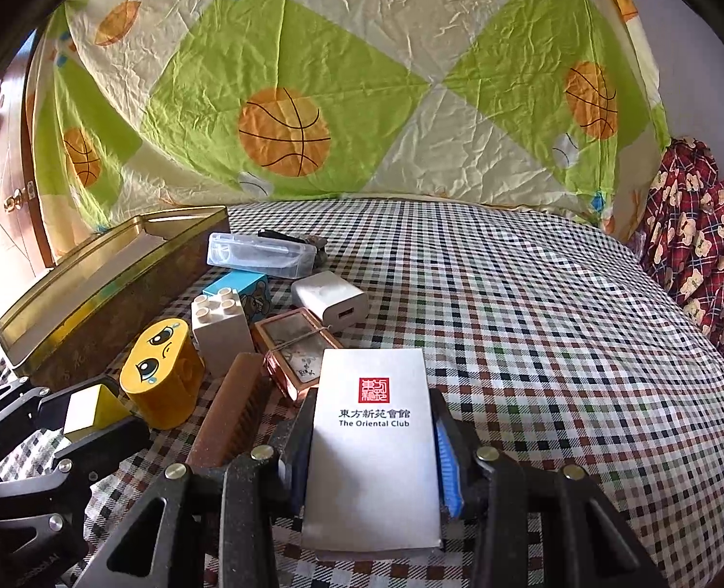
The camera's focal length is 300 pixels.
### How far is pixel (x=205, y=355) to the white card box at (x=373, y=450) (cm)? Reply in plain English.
roughly 11.5 centimetres

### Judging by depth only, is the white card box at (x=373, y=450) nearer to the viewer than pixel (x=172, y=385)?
yes

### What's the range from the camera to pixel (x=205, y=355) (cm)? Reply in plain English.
Maybe 14.9 centimetres.

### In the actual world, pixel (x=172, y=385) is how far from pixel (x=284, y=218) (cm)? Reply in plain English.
33.3 centimetres

